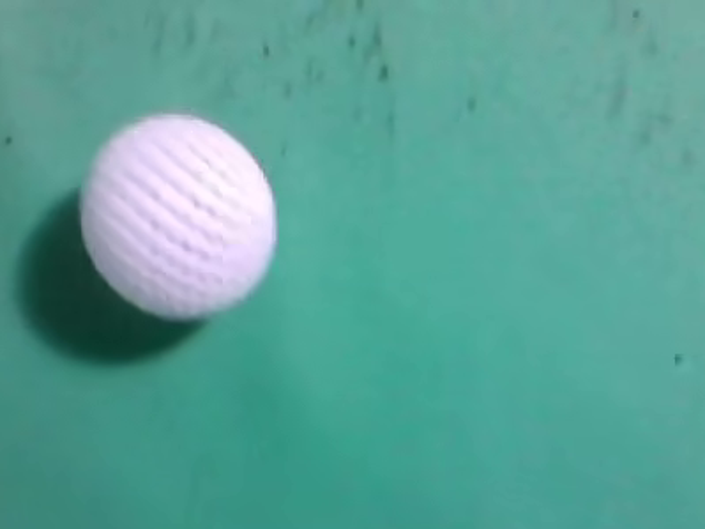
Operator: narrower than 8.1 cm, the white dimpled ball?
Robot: Yep
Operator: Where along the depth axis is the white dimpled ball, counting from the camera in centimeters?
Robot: 16.2 cm
